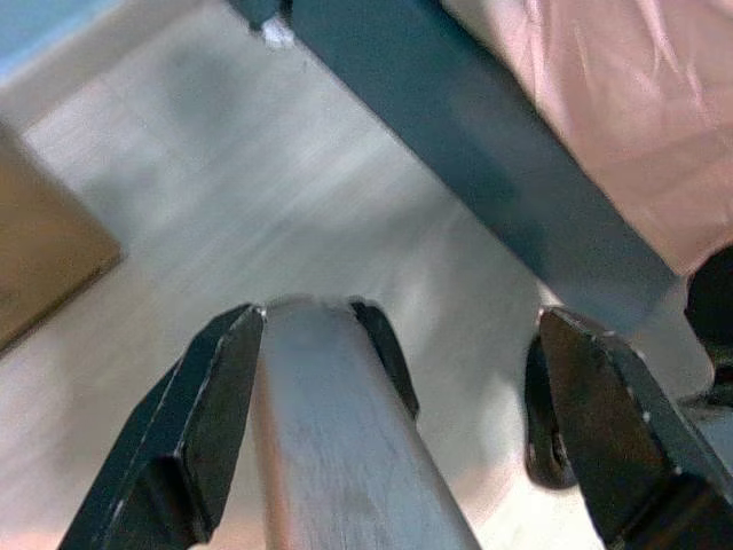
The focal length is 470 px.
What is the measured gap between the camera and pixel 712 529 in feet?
0.213

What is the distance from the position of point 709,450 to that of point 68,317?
0.588 m

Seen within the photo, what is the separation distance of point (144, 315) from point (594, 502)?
0.536 metres

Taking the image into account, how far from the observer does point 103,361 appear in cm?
51.1

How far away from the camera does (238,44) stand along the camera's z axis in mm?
628

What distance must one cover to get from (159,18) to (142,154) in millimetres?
164

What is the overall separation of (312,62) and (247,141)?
142 millimetres

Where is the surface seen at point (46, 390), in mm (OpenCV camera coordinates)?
(-341, 124, 493)

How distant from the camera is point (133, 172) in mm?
568

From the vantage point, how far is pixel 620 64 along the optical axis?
1.078 ft

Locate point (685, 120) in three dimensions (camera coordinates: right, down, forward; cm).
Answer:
(22.0, -10.6, 32.3)

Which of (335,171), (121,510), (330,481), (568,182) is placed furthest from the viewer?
(335,171)

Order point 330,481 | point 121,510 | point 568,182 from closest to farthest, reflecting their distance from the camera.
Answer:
point 121,510
point 330,481
point 568,182

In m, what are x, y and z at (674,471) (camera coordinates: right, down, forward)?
(0.043, 0.028, 0.065)

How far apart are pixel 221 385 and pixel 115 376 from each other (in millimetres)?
506

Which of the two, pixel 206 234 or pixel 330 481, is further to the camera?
pixel 206 234

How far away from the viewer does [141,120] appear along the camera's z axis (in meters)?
0.583

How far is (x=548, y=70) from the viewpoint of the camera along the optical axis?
36.7cm

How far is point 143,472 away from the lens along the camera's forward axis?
0.210 ft

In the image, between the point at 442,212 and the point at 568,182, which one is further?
the point at 442,212

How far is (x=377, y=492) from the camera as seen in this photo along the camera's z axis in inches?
4.98
